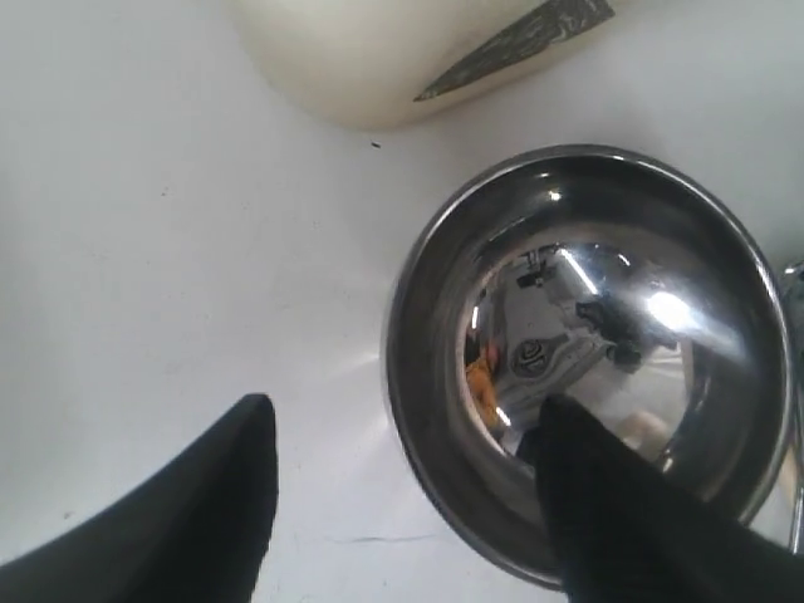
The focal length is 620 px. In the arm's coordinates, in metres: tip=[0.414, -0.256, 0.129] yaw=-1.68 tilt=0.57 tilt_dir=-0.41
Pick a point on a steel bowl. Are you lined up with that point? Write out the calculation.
Steel bowl: at (582, 270)
Where the gripper would land: (349, 414)
Error right in the image ~ 0.064 m
Error up in the image ~ 0.045 m
Image right, in the arm's axes = (cos(yaw), sin(yaw)) = (cos(-1.68), sin(-1.68)) = (-0.109, -0.994)
Image up, in the arm's axes = (-sin(yaw), cos(yaw)) = (0.994, -0.109)
Move = error right * image right + error up * image up = 0.064 * (-0.109, -0.994) + 0.045 * (0.994, -0.109) = (0.038, -0.069) m
Target = tip + move = (0.414, -0.256) + (0.038, -0.069) = (0.452, -0.325) m
Distance to move = sqrt(0.038**2 + (-0.069)**2) = 0.079 m
Lined up (within 0.02 m)? 0.079 >= 0.02, so no
